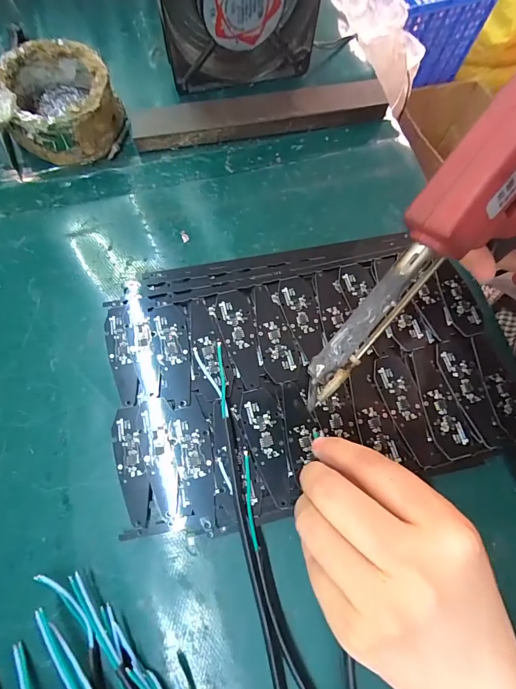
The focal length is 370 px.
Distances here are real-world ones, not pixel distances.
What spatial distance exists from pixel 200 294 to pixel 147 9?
299mm

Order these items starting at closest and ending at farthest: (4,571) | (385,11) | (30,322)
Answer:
(4,571) → (30,322) → (385,11)

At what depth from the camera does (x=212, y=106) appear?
0.29 meters

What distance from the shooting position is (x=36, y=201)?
272 mm

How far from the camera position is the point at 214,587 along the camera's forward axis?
207 millimetres

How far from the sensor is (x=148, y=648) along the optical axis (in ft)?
0.65

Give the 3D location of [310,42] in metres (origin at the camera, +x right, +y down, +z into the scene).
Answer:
(0.043, -0.250, 0.300)

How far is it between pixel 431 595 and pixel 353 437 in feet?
0.32

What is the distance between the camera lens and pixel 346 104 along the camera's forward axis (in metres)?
0.30

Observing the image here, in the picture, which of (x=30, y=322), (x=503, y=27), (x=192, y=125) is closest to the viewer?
(x=30, y=322)

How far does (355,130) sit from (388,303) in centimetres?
20.6

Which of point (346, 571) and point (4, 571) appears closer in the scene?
point (346, 571)

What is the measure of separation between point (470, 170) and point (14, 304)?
0.28 metres

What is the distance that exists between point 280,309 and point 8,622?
0.764ft

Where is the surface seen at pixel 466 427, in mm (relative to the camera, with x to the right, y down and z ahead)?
(127, 50, 228)

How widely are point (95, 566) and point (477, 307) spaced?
11.39 inches

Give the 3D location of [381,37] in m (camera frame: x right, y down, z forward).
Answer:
(0.177, -0.443, 0.525)

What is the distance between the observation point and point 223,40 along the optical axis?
28.0cm

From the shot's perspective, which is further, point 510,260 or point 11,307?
point 11,307

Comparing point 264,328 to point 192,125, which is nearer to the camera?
point 264,328

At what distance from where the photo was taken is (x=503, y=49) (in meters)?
1.05

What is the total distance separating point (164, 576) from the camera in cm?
20.7

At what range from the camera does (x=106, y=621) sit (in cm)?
19.6
